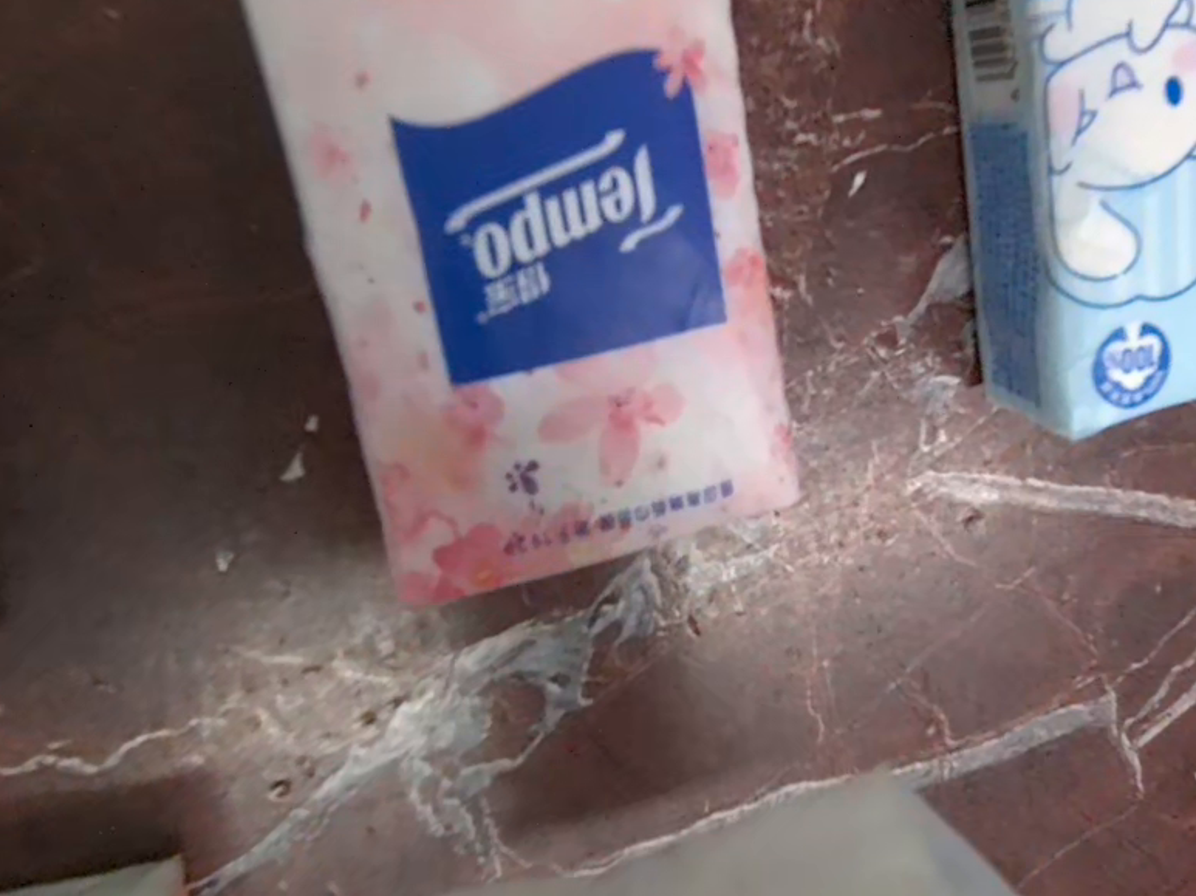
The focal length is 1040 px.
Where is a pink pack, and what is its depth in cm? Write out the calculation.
Position in the image: (492, 28)
Opposite edges: (309, 248), (753, 188)
Apparent size = sqrt((753 - 309)**2 + (248 - 188)**2) = 448 px
Real size ~ 4.9 cm
Distance = focal length * real size / apparent size = 1040 * 4.9 / 448 = 11.4 cm
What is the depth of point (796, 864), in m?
0.083
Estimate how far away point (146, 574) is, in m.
0.142
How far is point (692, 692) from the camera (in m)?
0.167
